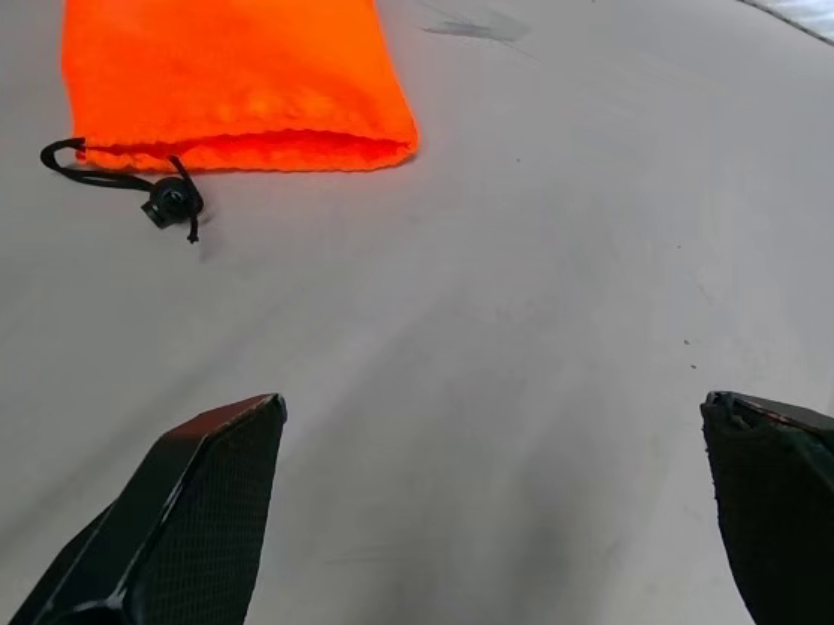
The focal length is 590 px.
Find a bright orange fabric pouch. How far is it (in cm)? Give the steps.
Pixel: (216, 83)
Edge pixels: (68, 86), (399, 86)
Size in the image = 399 - 68 = 331 px
True size ≈ 14.0 cm
Distance = focal length · true size / size in the image = 590 · 14.0 / 331 = 25.0 cm
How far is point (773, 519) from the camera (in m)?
0.078
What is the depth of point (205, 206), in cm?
23.3
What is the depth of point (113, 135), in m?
0.227
